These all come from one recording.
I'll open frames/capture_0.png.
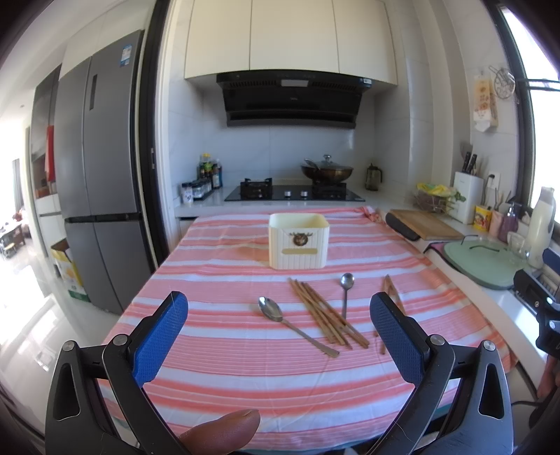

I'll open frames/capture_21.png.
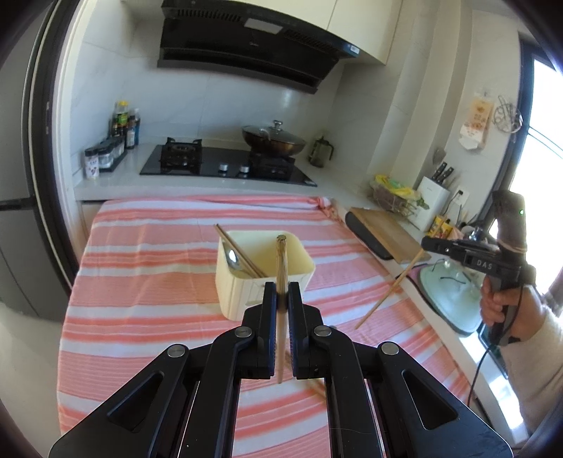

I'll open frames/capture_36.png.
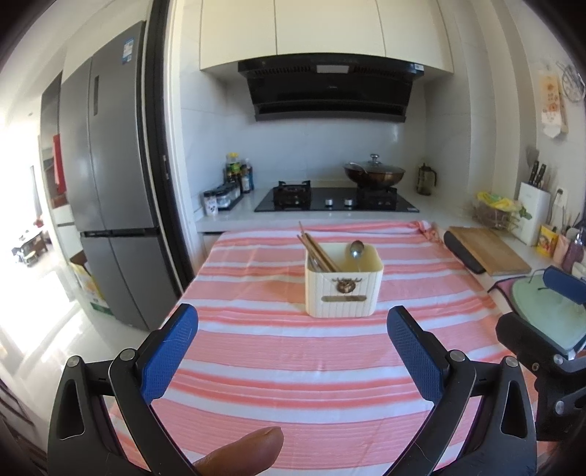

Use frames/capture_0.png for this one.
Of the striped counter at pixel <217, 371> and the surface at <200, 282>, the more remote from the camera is the surface at <200, 282>.
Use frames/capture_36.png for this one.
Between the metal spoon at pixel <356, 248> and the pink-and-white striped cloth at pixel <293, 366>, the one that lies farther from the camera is the metal spoon.
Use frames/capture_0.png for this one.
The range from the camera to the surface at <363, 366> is 11.2 inches.
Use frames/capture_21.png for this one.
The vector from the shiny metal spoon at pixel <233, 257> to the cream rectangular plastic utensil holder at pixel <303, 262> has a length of 5.2 inches.
